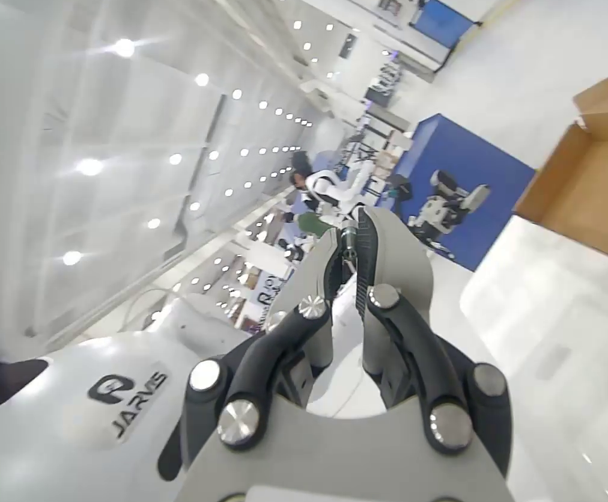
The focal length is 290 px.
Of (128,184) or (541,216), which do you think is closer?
(541,216)

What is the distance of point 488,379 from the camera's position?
0.218ft

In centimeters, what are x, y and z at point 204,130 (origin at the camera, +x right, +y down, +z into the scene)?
(-160.7, -200.3, 477.9)

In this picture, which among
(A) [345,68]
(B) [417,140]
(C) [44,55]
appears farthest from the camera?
(A) [345,68]

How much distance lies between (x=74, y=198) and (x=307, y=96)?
4.933m

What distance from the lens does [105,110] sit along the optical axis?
312.5 centimetres

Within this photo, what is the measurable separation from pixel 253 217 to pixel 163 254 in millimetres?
1888

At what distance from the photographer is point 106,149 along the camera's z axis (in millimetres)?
3410

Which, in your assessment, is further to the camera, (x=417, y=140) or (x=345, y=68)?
(x=345, y=68)

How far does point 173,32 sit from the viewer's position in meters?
3.278

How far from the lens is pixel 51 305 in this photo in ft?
12.578

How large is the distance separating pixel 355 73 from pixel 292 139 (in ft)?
6.493

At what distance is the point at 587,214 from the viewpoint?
446 mm

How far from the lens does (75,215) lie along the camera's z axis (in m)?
3.516

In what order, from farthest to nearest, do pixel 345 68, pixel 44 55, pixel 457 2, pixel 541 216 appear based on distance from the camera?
pixel 345 68 > pixel 457 2 > pixel 44 55 > pixel 541 216

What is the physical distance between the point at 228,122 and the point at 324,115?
2352mm

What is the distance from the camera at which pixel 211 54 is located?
4005mm

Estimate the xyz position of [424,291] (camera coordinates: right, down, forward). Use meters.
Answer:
(0.043, 0.014, 0.097)

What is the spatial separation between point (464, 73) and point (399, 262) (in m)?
5.149

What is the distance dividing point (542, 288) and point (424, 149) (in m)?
1.003

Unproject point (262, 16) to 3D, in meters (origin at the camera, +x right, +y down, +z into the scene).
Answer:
(-0.673, -3.763, 4.329)

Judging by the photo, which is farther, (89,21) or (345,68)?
(345,68)

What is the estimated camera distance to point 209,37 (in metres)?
3.802
